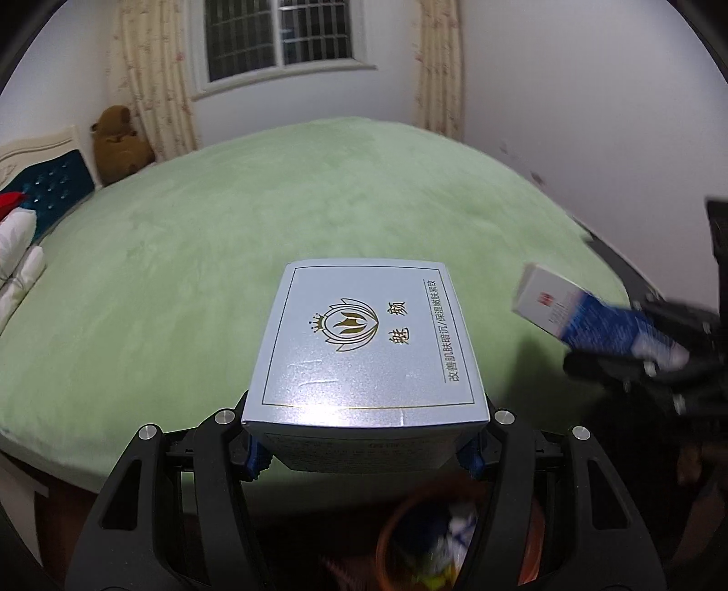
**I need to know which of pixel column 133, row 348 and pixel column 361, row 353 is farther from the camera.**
Pixel column 133, row 348 is deeper.

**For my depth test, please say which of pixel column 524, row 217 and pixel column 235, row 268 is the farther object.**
Pixel column 524, row 217, it's more distant.

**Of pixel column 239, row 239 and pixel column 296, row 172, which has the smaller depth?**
Pretty sure it's pixel column 239, row 239.

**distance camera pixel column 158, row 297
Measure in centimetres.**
I'd say 26.6 centimetres.

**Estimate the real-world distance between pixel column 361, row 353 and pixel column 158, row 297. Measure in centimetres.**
About 31.0 centimetres apart.

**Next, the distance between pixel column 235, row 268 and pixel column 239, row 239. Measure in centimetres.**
My estimate is 7.6 centimetres.

